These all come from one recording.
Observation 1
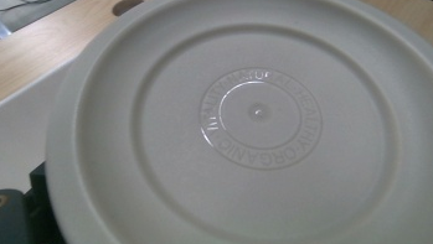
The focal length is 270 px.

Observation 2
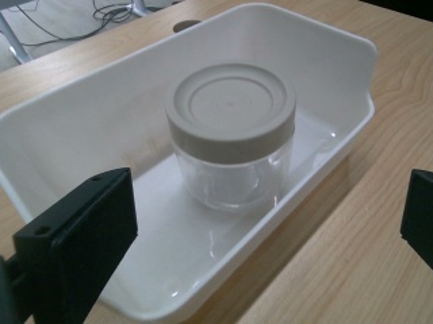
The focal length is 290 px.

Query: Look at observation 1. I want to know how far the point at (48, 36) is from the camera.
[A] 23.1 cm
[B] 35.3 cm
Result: B
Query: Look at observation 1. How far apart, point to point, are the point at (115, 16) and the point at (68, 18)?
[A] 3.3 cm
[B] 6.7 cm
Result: B
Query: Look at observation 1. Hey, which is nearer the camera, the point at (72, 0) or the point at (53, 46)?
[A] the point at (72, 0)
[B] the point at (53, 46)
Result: B
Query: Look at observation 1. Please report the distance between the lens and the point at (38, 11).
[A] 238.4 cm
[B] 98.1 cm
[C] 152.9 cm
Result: C
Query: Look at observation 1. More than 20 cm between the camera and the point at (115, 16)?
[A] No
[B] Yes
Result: B
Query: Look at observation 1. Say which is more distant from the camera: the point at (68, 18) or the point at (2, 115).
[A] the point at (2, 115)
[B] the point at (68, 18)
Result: B
